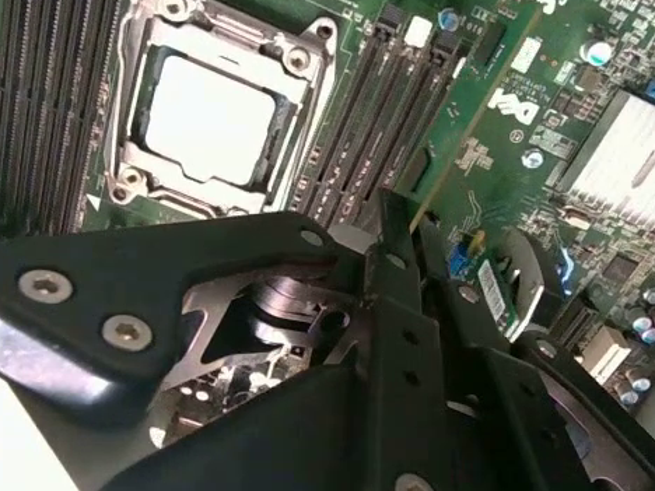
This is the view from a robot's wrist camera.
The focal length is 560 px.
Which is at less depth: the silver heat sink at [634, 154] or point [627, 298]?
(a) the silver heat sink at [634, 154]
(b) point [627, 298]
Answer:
a
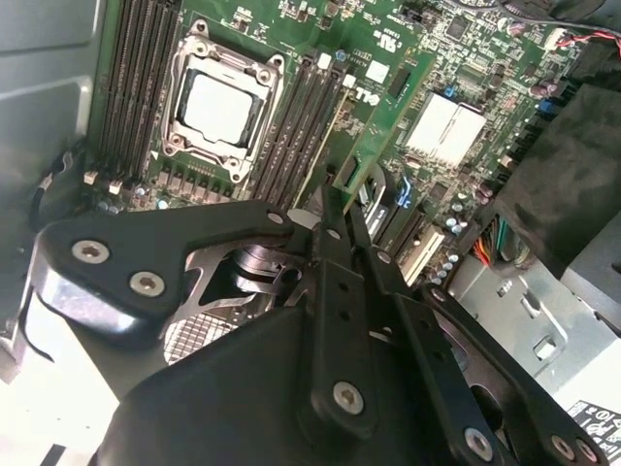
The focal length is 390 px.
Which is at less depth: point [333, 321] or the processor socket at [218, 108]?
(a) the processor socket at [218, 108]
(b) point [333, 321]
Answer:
b
